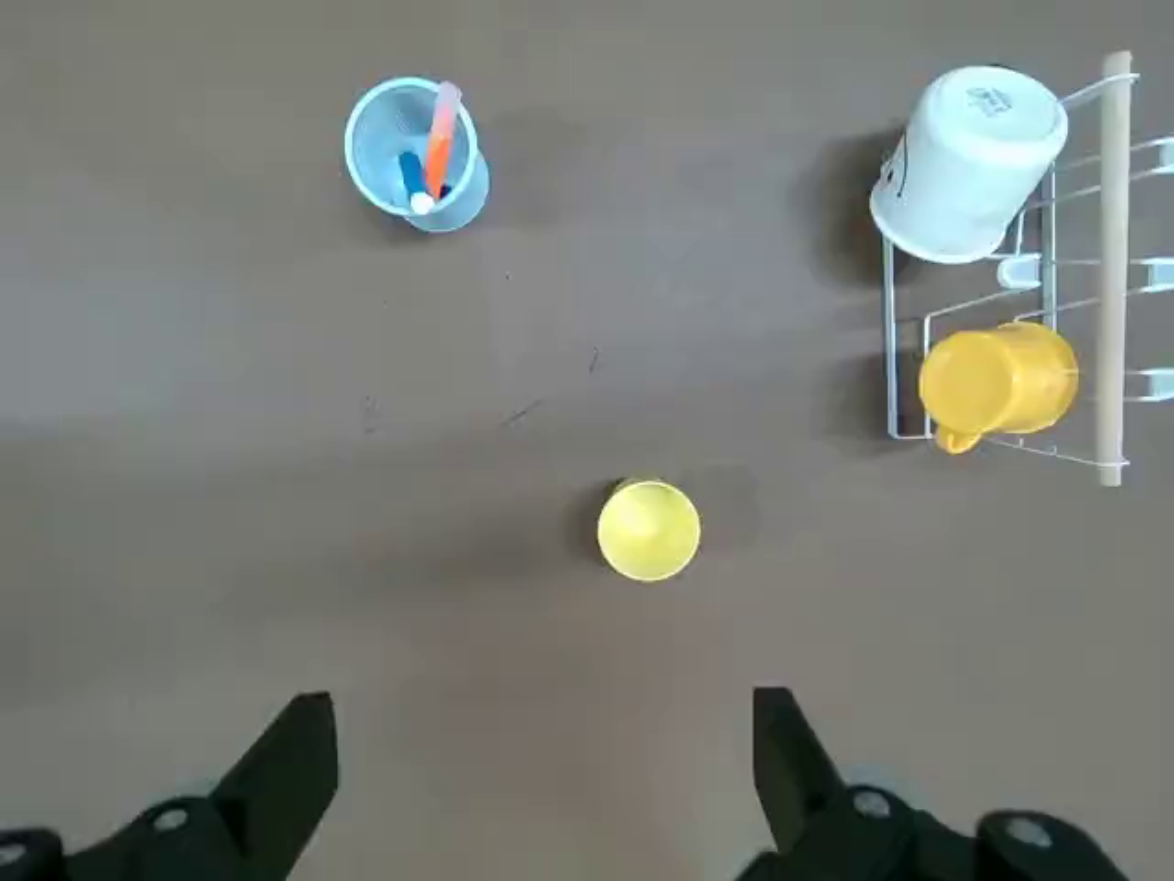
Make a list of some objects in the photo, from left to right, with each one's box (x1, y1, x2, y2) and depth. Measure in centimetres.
light blue cup: [345, 77, 490, 233]; 50.7 cm
blue marker: [398, 151, 435, 215]; 52.3 cm
orange marker: [424, 81, 460, 200]; 46.1 cm
yellow cup: [598, 479, 701, 582]; 53.9 cm
white mug: [869, 66, 1068, 264]; 41.4 cm
white wire mug rack: [882, 51, 1174, 486]; 42.5 cm
yellow cup: [919, 321, 1079, 453]; 42.9 cm

